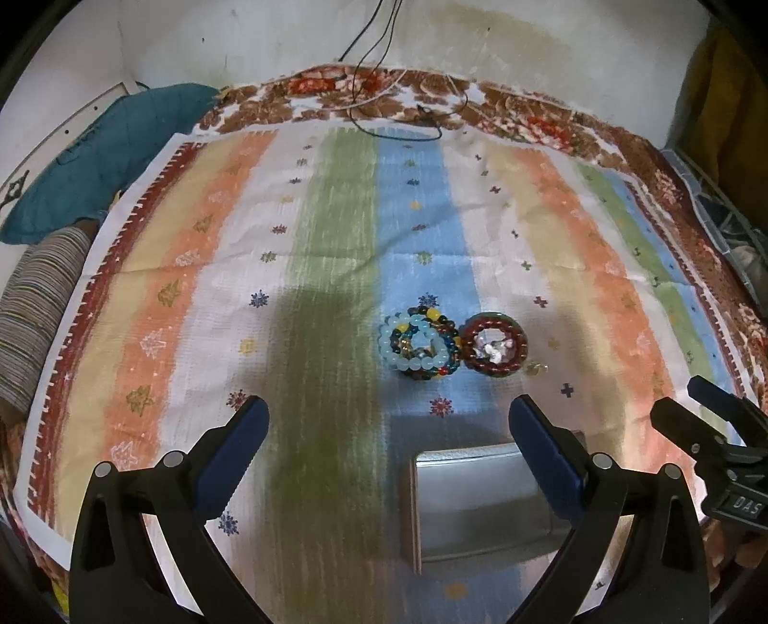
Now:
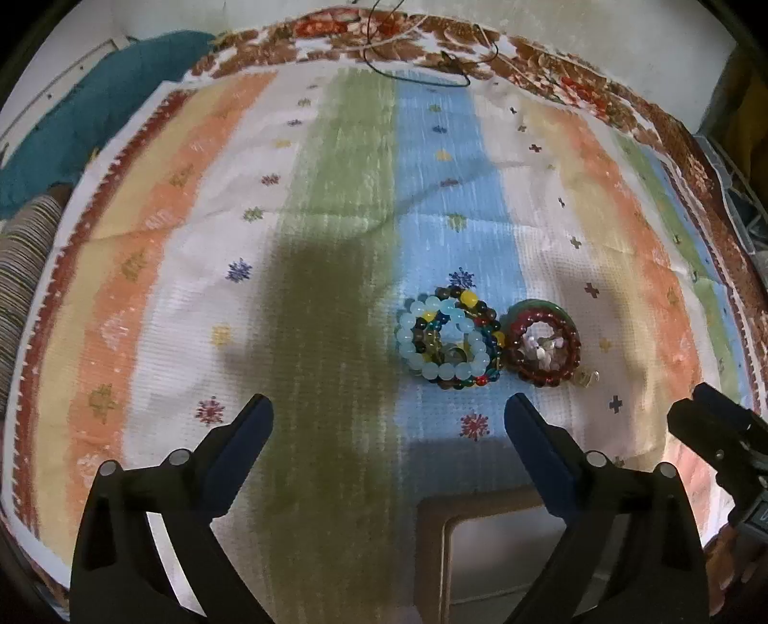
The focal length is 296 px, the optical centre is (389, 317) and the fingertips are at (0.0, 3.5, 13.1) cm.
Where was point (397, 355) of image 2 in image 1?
[379, 356]
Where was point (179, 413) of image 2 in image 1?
[213, 402]
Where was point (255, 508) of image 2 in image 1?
[271, 468]
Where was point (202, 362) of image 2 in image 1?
[232, 365]
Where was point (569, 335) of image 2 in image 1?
[516, 336]
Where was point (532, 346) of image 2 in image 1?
[482, 344]
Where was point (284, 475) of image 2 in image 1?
[295, 443]
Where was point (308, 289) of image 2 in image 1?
[313, 311]
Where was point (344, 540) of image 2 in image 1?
[341, 495]
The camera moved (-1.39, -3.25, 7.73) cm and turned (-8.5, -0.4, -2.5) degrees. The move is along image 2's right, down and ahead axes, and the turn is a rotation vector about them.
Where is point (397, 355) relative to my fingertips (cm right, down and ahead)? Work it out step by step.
Same point in image 1: (379, 356)
Lens distortion: small
Corrected for the turn = (379, 356) rotated by (8.5, 0.4, 2.5) degrees = (380, 311)
Shift in y = 311 − 355 = -44 px
Pixels from centre = 311 − 317 = -6 px
Depth = (focal length × move down − pixels from centre × move ahead) / shift = (296 × (-3.25) − (-6) × 7.73) / (-44) = (-962 − (-46.38)) / (-44) = -915.62 / (-44) = 20.8 cm
Right of the camera = (x − centre x) × depth / focal length = (397 − 389) × 20.8 / 296 = 0.6 cm
Down from the camera = (y − centre y) × depth / focal length = (355 − 317) × 20.8 / 296 = 2.7 cm
Offset = (right, down, depth) − fingertips = (0.6, 2.7, 20.8) − (0.0, 3.5, 13.1) = (0.6, -0.8, 7.7) cm
Would closing now pinch that exact spot? no
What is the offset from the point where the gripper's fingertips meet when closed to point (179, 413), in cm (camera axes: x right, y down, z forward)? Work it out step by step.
Same point in image 1: (213, 402)
Lens distortion: too large to triangulate
Depth ≈ 16.8 cm
Right of the camera ≈ -15.3 cm
Down from the camera ≈ 7.1 cm
Offset = (right, down, depth) − fingertips = (-15.3, 7.1, 16.8) − (0.0, 3.5, 13.1) = (-15.3, 3.6, 3.7) cm
Would closing now pinch that exact spot? no
